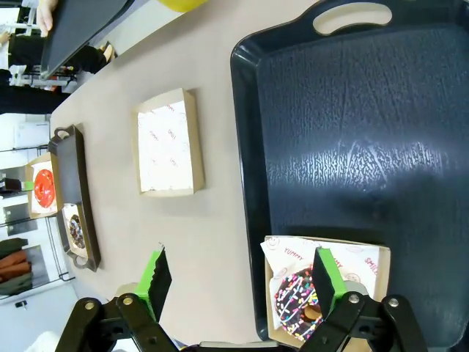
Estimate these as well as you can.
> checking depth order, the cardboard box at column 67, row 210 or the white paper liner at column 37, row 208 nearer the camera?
the white paper liner
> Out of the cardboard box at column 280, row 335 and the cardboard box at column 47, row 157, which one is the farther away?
the cardboard box at column 47, row 157
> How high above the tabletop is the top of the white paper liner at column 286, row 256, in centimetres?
4.1 cm
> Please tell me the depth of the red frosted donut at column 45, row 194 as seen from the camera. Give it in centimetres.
50.5 cm
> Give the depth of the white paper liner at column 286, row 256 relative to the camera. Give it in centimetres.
26.8 cm
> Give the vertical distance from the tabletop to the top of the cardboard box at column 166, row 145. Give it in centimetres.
2.6 cm
